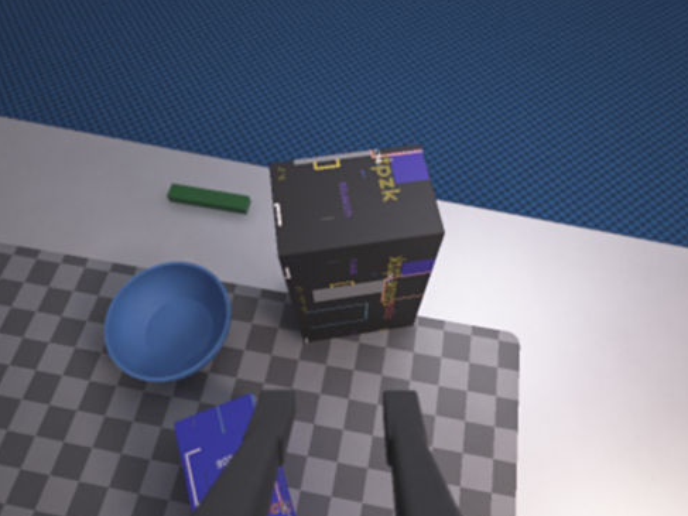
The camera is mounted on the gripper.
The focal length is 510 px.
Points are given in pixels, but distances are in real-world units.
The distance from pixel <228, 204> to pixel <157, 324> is 167 millimetres.
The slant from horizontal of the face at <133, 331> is 46°.
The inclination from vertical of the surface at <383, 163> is 90°.
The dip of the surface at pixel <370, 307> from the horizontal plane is 90°.
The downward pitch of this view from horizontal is 65°.
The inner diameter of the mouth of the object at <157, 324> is 124 millimetres.
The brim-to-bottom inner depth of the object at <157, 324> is 42 millimetres.
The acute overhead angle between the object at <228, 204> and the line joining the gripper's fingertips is 10°.
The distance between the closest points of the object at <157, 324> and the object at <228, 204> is 100 millimetres.
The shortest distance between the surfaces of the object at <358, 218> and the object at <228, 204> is 107 millimetres.
